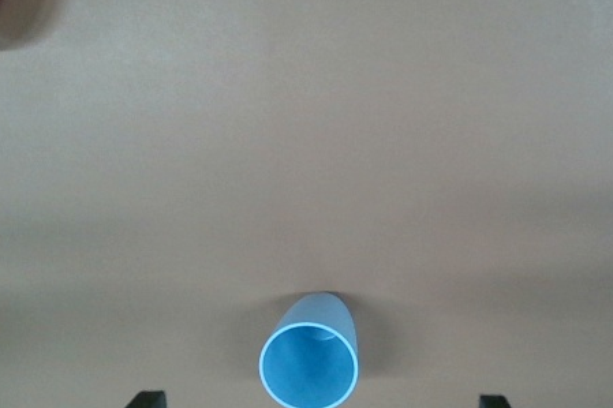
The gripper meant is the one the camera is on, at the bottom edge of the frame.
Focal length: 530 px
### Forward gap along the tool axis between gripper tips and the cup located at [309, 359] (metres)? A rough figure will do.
0.31 metres

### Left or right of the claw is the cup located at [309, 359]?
left

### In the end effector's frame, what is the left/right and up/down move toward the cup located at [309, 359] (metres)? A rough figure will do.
left 0.04 metres, down 0.11 metres

